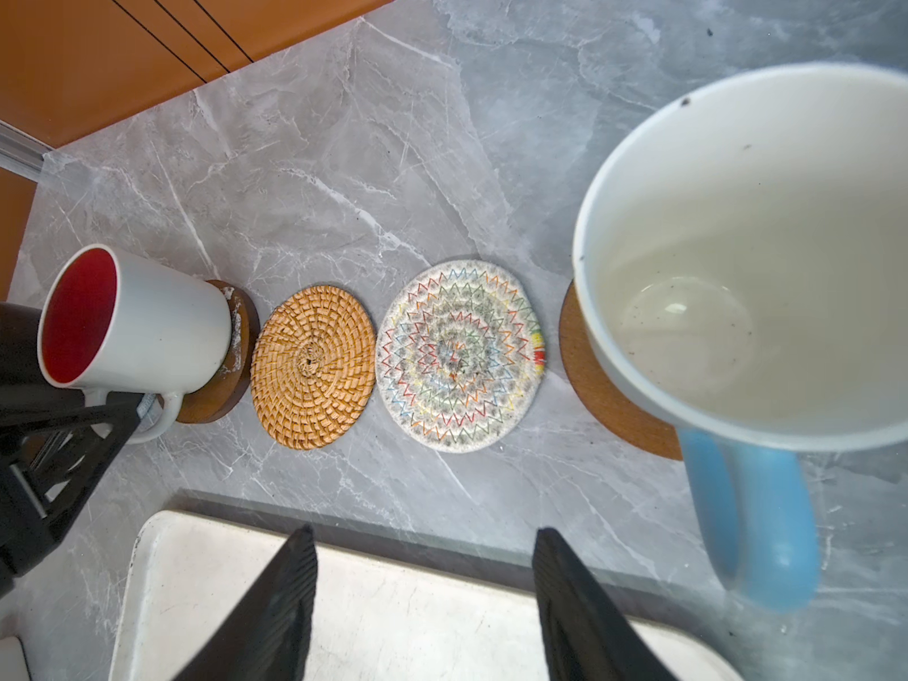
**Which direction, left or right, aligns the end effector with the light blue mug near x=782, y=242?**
My answer: right.

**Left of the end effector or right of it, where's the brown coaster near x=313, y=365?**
Left, I think.

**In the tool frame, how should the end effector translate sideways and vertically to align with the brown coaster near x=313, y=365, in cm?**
You'd move 7.8 cm to the left and 5.3 cm down.

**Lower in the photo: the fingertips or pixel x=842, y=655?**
In the photo, pixel x=842, y=655 appears lower than the fingertips.

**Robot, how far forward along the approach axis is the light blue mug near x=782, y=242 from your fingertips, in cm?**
It's 6.2 cm.

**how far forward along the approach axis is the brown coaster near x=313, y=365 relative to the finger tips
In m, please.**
About 0.166 m.

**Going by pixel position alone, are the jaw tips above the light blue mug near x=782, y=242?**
No.

